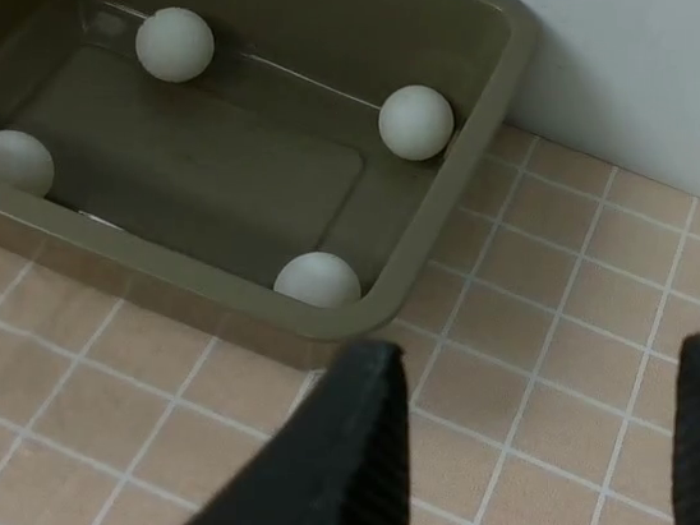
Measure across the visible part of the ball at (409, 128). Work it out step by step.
Real size: about 3.9 cm
Endpoints: (389, 149), (441, 97)
Apparent size = sqrt((441 - 389)^2 + (149 - 97)^2) = 74 px
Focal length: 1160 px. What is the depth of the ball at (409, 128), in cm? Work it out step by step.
Depth = focal length * real size / apparent size = 1160 * 3.9 / 74 = 61.1 cm
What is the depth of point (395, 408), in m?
0.103
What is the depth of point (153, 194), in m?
0.588
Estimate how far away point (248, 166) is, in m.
0.612
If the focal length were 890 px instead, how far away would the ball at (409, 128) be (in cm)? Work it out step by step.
Depth = focal length * real size / apparent size = 890 * 3.9 / 74 = 46.9 cm
